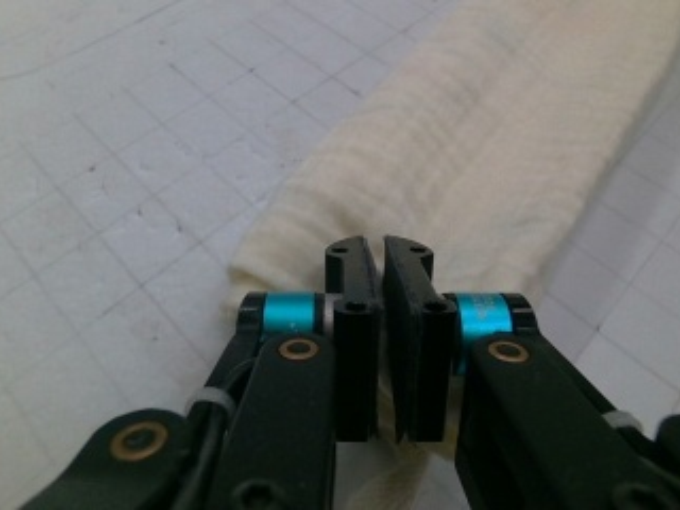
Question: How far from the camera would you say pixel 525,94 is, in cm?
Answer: 16.4

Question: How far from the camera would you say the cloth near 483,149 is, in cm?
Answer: 14.7

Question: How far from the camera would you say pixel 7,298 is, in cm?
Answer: 12.2

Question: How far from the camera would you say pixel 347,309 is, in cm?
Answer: 7.8

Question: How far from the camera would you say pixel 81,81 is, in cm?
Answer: 16.6

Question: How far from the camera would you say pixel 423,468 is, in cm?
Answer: 10.5

